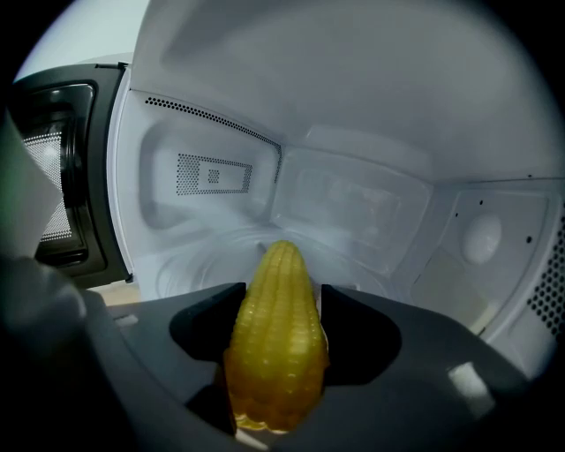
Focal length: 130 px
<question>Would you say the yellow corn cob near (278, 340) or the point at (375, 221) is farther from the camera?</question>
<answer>point at (375, 221)</answer>
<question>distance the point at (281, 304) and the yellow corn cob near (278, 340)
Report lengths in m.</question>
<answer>0.022</answer>
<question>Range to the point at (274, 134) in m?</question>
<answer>0.204</answer>
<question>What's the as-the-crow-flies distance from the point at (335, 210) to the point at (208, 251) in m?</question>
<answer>0.232</answer>
